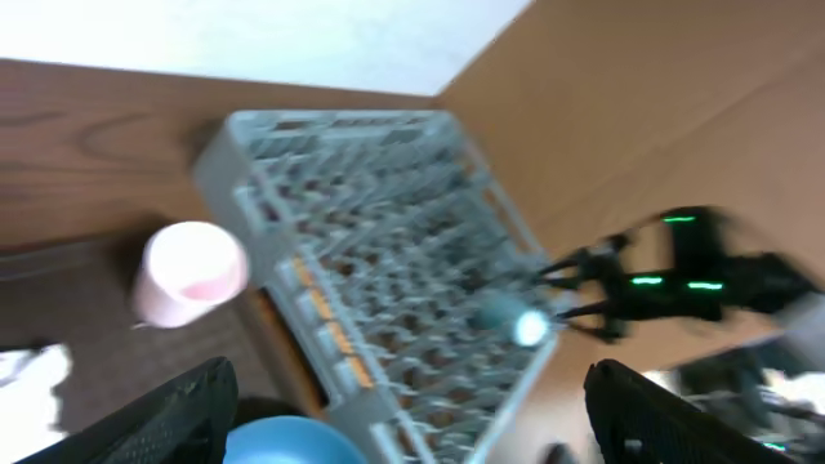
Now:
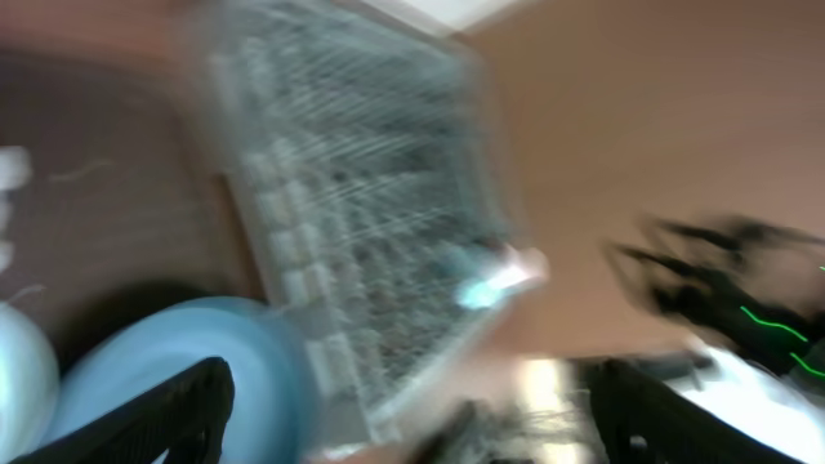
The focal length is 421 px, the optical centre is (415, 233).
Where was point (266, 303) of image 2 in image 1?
[326, 401]
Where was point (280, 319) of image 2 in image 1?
[344, 407]
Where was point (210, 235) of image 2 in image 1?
[263, 345]
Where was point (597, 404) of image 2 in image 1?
on the gripper
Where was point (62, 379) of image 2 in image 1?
out of view
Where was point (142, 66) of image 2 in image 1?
[177, 215]
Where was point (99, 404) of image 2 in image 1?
out of view
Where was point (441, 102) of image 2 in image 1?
[451, 156]
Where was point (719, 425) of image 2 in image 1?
on the gripper
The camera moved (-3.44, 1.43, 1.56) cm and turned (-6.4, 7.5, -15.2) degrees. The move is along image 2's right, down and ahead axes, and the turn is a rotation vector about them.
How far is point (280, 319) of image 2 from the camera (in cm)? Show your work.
Match in image 1: (344, 407)
Lens distortion: small
Corrected for the turn = (344, 407) rotated by (6.4, -7.5, 15.2) degrees = (252, 328)
Shift in x = 252 − 280 = -28 px
Pixels from centre = 252 − 415 = -163 px
Depth = (focal length × move right − pixels from centre × move ahead) ÷ shift = (421 × (-3.44) − (-163) × 1.56) ÷ (-28) = (-1448.24 − (-254.28)) ÷ (-28) = -1193.96 ÷ (-28) = 42.6 cm
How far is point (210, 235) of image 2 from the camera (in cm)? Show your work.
Match in image 1: (263, 345)
Lens distortion: small
Corrected for the turn = (263, 345) rotated by (6.4, -7.5, 15.2) degrees = (182, 249)
Shift in x = 182 − 210 = -28 px
Pixels from centre = 182 − 415 = -233 px
Depth = (focal length × move right − pixels from centre × move ahead) ÷ shift = (421 × (-3.44) − (-233) × 1.56) ÷ (-28) = (-1448.24 − (-363.48)) ÷ (-28) = -1084.76 ÷ (-28) = 38.7 cm
